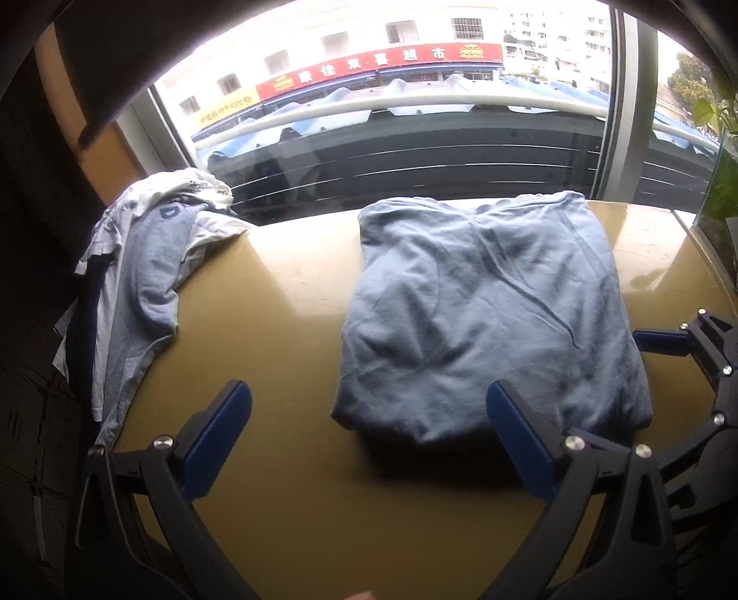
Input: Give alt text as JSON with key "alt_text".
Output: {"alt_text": "Open gripper jaws over a tan surface by a window, with a folded garment in the middle and a pile of clothes on the left."}
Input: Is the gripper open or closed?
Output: The gripper is open, with its jaws spread wide apart.
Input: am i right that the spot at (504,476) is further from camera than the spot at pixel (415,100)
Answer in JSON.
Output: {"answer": false}
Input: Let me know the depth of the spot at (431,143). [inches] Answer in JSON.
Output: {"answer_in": 19.4}
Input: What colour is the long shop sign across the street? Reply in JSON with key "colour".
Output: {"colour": "red"}
